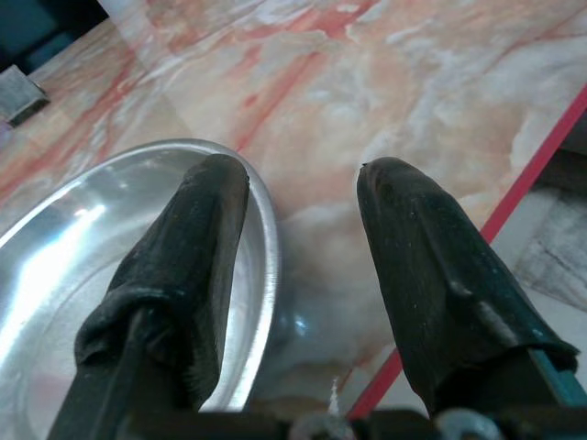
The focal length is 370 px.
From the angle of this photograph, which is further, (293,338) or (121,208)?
(121,208)

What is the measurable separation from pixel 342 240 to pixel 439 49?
150 millimetres

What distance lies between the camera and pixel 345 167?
7.57 inches

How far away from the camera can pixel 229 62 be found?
1.132 feet

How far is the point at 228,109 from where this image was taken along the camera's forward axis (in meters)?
0.284

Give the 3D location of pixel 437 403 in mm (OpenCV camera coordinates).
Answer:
(25, 33, 64)

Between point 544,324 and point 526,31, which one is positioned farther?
point 526,31

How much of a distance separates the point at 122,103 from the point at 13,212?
0.150 meters

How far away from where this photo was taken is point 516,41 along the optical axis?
20.6cm

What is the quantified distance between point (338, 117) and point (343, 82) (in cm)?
3.7

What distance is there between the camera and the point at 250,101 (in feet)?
0.916

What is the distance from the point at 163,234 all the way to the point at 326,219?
0.380 ft

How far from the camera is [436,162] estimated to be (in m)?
0.173

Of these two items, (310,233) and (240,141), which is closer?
(310,233)

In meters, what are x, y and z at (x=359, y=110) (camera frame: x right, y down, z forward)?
(0.041, -0.062, 0.220)

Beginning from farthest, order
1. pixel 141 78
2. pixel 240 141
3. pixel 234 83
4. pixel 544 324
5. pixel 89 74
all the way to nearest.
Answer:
pixel 89 74 → pixel 141 78 → pixel 234 83 → pixel 240 141 → pixel 544 324

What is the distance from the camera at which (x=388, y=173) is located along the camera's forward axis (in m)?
0.084

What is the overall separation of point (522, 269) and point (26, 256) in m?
0.942

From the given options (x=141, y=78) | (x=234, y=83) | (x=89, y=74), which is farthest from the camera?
(x=89, y=74)

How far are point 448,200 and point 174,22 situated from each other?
558 mm

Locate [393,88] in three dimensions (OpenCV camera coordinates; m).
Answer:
(0.061, -0.076, 0.221)

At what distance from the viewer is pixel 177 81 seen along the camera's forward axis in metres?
0.367

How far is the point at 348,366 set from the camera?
0.413 feet
